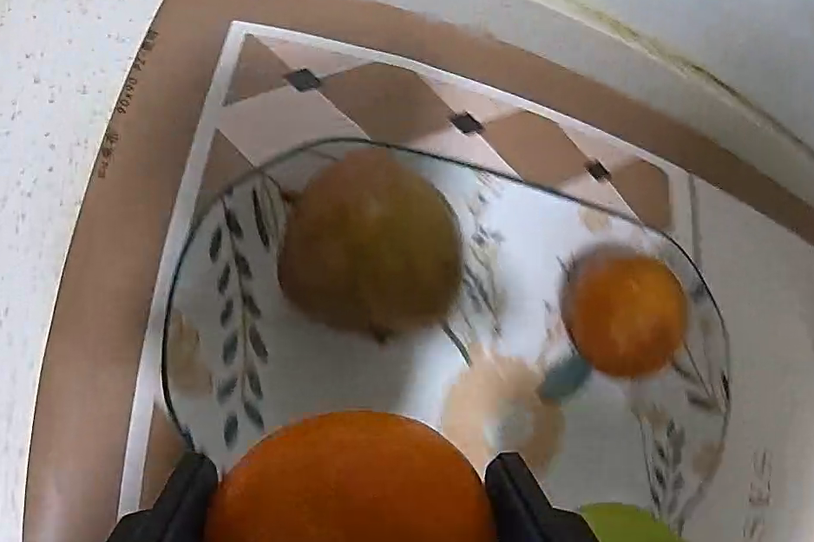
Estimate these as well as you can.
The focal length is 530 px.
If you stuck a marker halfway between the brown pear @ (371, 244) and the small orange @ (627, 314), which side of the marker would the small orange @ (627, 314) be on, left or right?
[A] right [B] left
A
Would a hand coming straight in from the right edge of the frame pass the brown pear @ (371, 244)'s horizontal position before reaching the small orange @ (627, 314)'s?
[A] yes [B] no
B
